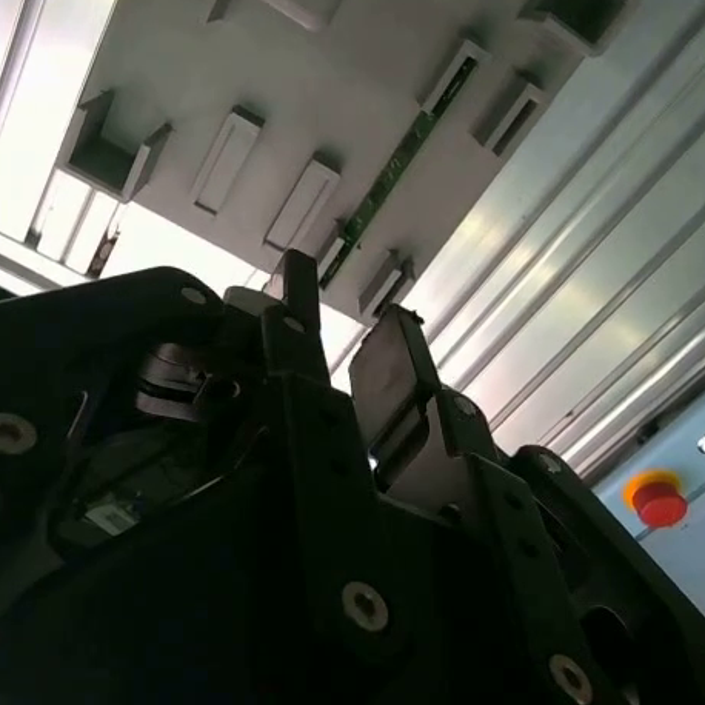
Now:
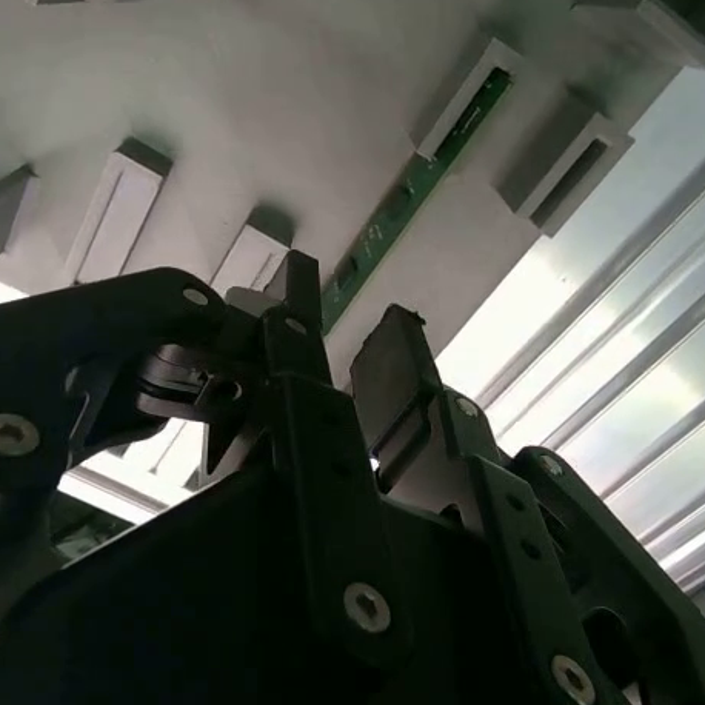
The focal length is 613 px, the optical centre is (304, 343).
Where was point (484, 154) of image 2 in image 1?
[464, 113]
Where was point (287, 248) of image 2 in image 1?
[337, 176]
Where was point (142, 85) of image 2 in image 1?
[248, 70]
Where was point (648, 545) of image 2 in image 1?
[592, 406]
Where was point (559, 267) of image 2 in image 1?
[517, 187]
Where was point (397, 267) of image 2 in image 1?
[409, 190]
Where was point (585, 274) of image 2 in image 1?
[534, 194]
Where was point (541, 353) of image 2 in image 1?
[507, 253]
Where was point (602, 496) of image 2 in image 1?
[556, 365]
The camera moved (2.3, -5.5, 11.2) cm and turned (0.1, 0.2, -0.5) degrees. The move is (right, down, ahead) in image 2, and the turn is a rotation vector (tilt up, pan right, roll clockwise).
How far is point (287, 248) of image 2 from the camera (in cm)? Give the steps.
Same point in image 1: (337, 176)
Lens distortion: small
With the camera's turn undone = (337, 176) rotated by (-0.1, -0.2, 0.5) degrees = (336, 177)
Disparity in y = 177 − 248 = -71 px
Pixels from centre = 177 − 343 = -166 px
Depth = (focal length × move down − pixels from centre × move ahead) / disparity = (613 × (-5.5) − (-166) × 11.2) / (-71) = (-3371.5 − (-1859.2)) / (-71) = -1512.3 / (-71) = 21.3 cm
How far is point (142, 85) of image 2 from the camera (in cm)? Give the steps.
Same point in image 1: (248, 70)
Lens distortion: small
With the camera's turn undone = (248, 70) rotated by (-0.1, -0.2, 0.5) degrees = (248, 71)
Disparity in x = 248 − 142 = 106 px
Pixels from centre = 248 − 304 = -56 px
Depth = (focal length × move right − pixels from centre × move ahead) / disparity = (613 × 2.3 − (-56) × 11.2) / 106 = (1409.9 − (-627.2)) / 106 = 2037.1 / 106 = 19.2 cm
